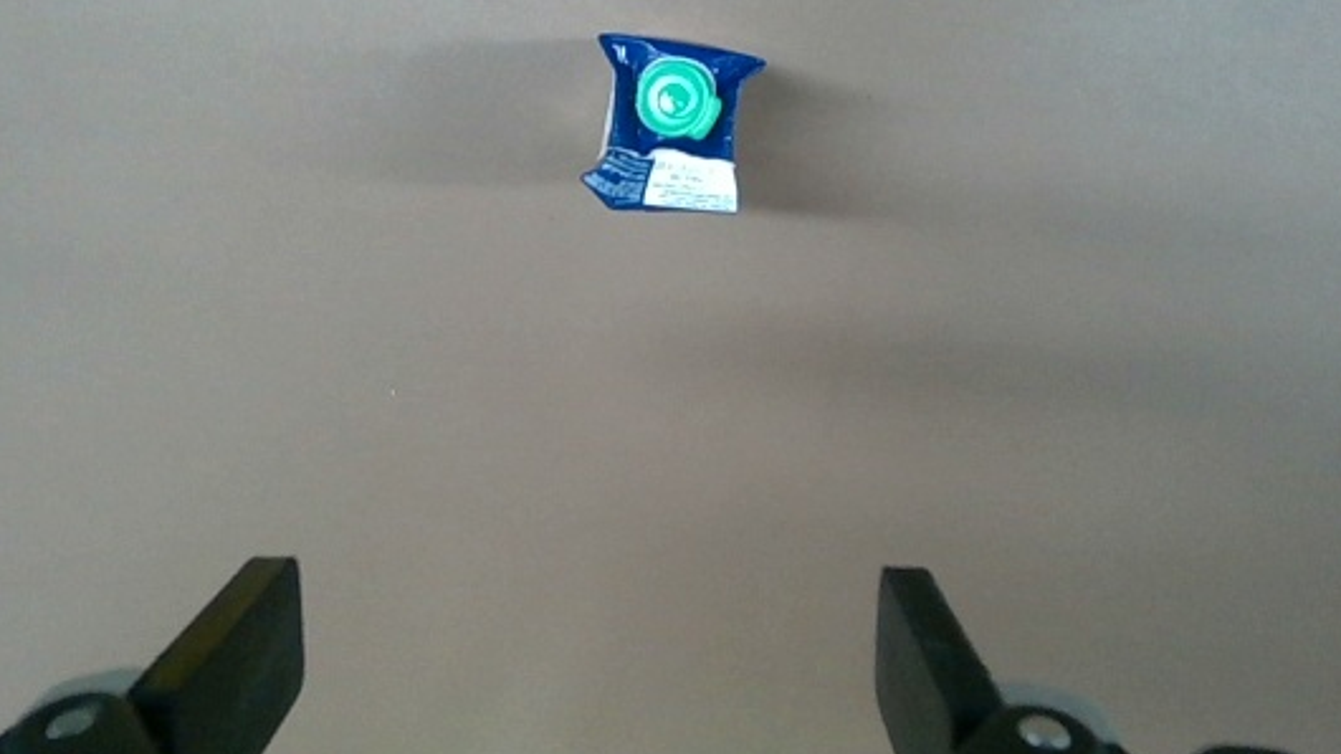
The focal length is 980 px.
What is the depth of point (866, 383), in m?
0.631
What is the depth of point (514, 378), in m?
0.635
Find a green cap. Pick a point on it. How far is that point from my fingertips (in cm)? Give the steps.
Where the fingertips would meet: at (591, 622), depth: about 16.4 cm
Green cap: at (676, 102), depth: about 40.3 cm
Forward = object depth - fingertip depth = 40.3 - 16.4 = 23.9 cm
Right of the fingertips: about 2.0 cm
Down from the fingertips: about -12.3 cm
Distance = sqrt(forward^2 + right^2 + down^2) = sqrt(23.9^2 + 2.0^2 + (-12.3)^2) = 27.0 cm
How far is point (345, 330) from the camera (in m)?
0.631
